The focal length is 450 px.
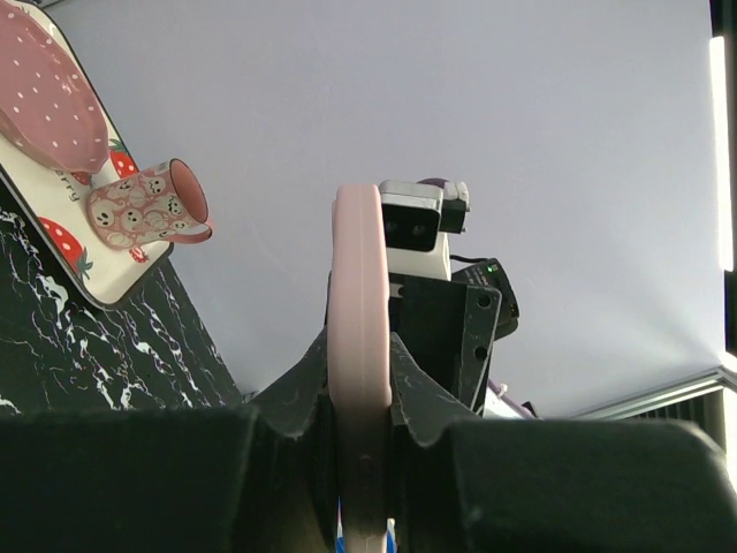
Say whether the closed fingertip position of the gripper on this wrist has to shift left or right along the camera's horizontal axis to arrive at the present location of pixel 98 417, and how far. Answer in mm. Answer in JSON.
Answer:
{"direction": "left", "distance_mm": 19}

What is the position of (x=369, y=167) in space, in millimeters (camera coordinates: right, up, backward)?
(-2, 193, -766)

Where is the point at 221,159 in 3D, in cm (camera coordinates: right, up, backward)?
(-24.8, 20.2, -74.6)

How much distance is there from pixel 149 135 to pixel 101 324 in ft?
1.179

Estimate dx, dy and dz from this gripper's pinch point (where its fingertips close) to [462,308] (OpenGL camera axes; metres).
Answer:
(0.059, 0.002, -0.131)

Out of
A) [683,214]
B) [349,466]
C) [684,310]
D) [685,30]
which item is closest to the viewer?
[349,466]

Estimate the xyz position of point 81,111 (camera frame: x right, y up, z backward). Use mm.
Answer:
(-377, 221, -580)

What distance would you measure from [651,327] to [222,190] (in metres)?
0.861

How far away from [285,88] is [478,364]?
0.611m

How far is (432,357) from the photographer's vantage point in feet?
0.913

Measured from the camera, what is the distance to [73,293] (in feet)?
1.586

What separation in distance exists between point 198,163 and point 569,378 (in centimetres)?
82.9

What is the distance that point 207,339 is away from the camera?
0.762m

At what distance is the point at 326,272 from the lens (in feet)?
2.716

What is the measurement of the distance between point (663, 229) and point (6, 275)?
38.06 inches

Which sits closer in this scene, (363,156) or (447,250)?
(447,250)

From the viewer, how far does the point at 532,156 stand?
2.502ft

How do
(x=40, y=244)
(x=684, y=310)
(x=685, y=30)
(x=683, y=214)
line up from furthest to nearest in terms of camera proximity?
1. (x=684, y=310)
2. (x=683, y=214)
3. (x=685, y=30)
4. (x=40, y=244)

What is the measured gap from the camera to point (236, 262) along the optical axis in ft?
2.650

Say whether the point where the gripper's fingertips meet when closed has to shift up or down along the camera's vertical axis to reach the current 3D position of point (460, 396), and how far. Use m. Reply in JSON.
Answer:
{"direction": "down", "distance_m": 0.046}

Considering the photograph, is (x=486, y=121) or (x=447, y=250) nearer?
(x=447, y=250)

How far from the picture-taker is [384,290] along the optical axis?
9.8cm

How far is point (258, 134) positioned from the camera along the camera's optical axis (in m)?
0.737

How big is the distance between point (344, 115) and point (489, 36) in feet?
0.847

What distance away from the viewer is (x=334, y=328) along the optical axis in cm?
9.2

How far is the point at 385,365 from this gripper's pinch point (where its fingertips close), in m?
0.059

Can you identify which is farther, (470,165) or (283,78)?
(470,165)
